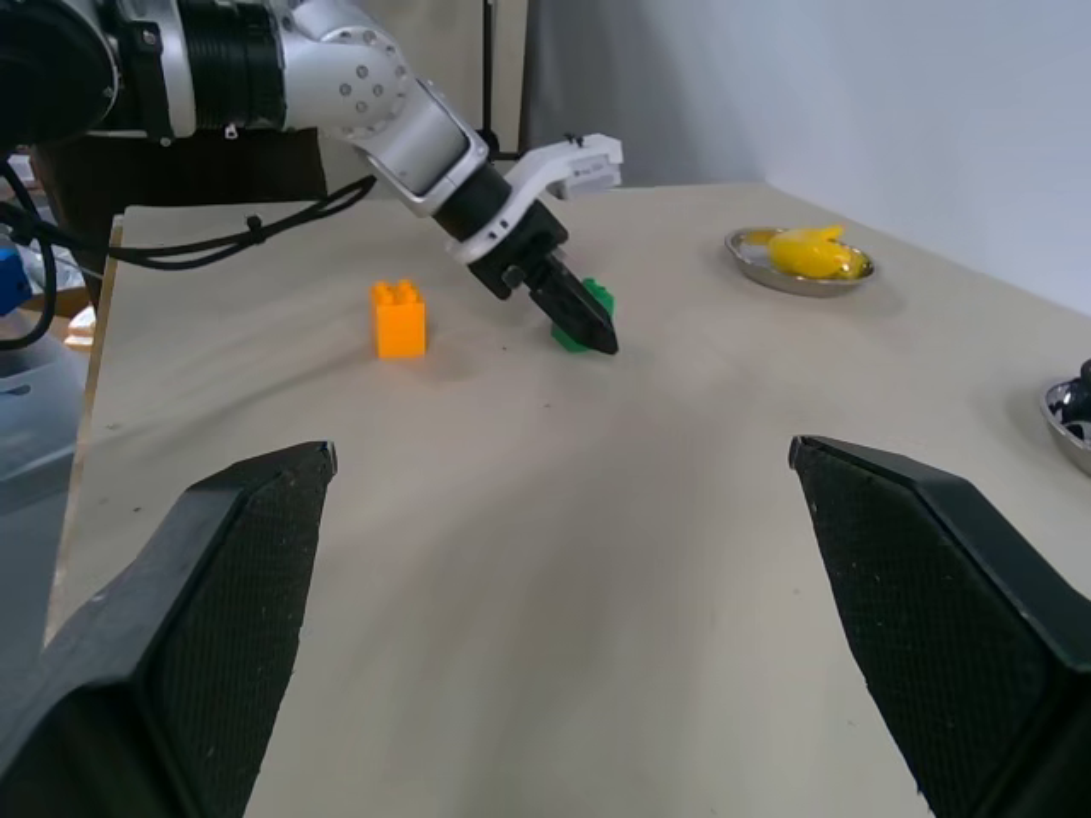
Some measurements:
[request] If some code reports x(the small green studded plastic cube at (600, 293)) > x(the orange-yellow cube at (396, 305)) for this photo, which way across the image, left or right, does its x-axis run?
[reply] right
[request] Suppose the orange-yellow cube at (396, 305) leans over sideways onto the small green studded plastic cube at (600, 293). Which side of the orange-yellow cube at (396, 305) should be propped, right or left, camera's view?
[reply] right
